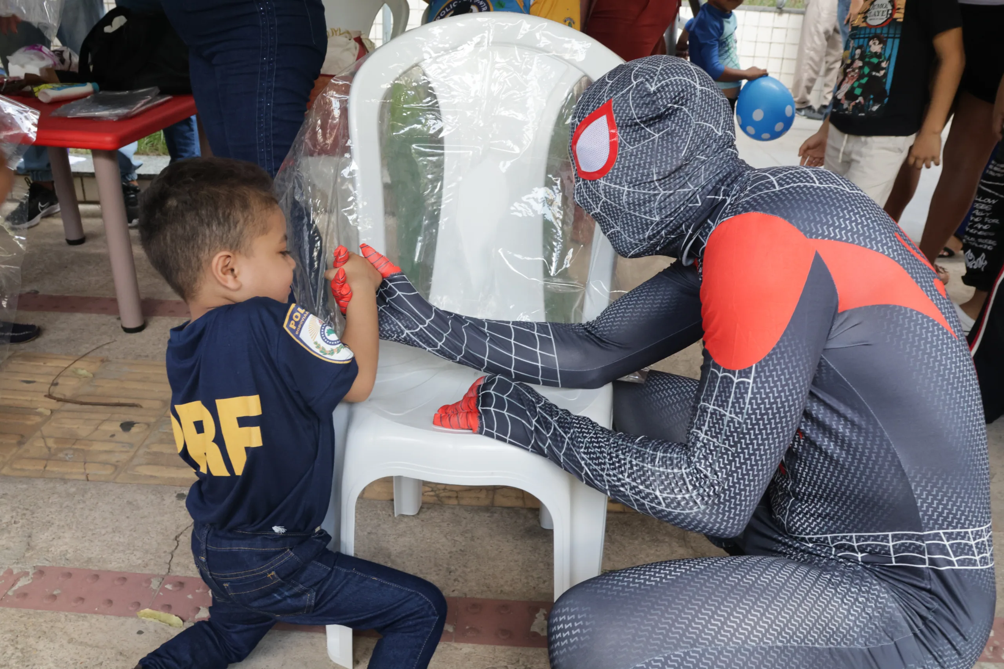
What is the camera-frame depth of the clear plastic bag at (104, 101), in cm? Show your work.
Edge pixels: (56, 109), (169, 98)
True span parallel to the image plane ≈ 35.1 cm
Span in the image = √((169 - 56)² + (109 - 98)²) = 114 px
Focal length ≈ 750 px
Distance = focal length × true span / span in the image = 750 × 35.1 / 114 = 230.9 cm
